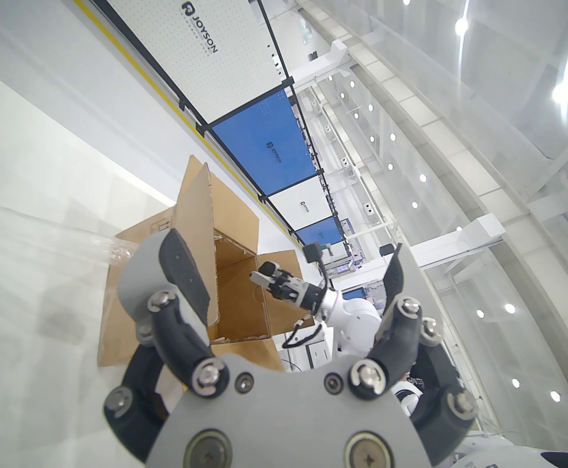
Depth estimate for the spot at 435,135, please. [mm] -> 5271 mm
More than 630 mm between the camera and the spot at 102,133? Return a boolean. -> True
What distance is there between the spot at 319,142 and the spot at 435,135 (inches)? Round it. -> 131 in
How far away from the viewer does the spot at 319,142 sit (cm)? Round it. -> 709 cm
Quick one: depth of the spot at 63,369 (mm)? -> 265 mm
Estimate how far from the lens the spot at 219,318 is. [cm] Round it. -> 52 cm
